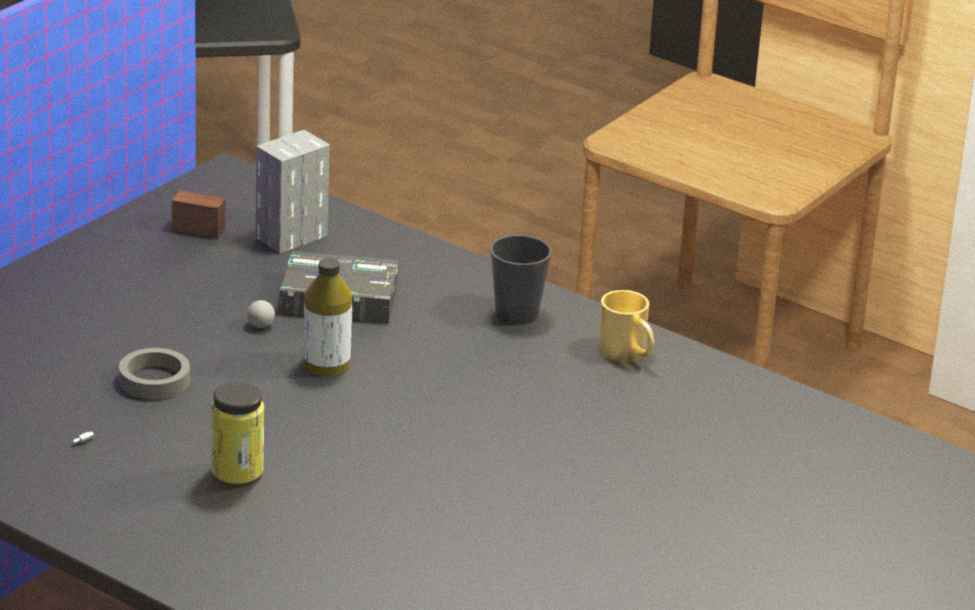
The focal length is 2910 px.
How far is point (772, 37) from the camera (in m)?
5.481
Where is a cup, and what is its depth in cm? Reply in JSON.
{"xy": [519, 277], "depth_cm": 420.8}
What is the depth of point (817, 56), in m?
5.434
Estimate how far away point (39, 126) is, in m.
4.411
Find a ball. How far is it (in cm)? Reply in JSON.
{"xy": [260, 314], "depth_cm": 419.2}
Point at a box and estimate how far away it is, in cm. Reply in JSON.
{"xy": [356, 273], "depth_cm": 428.7}
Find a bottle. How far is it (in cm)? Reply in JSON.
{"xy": [327, 322], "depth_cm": 406.6}
